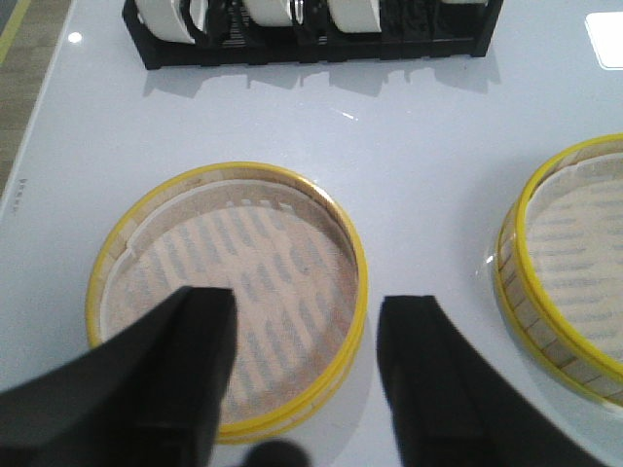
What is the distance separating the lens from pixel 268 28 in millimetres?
559

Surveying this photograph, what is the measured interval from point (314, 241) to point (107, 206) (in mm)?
223

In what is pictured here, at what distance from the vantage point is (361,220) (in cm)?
46.4

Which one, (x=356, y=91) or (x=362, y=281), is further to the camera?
(x=356, y=91)

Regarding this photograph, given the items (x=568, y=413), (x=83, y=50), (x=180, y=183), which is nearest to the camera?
(x=568, y=413)

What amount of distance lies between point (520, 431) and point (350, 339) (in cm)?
27.8

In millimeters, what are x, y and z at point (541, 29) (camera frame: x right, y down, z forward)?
(271, -216, 569)

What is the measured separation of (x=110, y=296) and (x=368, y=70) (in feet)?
1.199

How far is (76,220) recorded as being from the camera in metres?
0.483

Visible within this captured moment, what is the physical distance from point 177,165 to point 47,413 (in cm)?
46.3

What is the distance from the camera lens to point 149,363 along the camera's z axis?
85mm

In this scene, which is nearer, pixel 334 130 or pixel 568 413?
pixel 568 413

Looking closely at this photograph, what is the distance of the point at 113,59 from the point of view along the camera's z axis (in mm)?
590

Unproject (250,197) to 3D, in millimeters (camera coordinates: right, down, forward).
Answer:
(-58, -14, 448)

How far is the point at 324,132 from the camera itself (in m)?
0.517

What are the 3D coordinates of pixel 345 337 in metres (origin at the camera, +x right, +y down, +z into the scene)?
(0.026, 0.099, 0.378)

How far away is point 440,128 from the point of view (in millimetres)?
509

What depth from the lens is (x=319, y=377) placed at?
336 mm

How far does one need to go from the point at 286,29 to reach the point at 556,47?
0.311 metres

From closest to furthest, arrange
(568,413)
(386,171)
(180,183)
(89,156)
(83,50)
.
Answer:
(568,413) < (180,183) < (386,171) < (89,156) < (83,50)

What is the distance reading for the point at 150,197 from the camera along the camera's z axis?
16.56 inches

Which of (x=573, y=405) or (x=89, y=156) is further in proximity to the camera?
(x=89, y=156)

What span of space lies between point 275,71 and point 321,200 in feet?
0.736
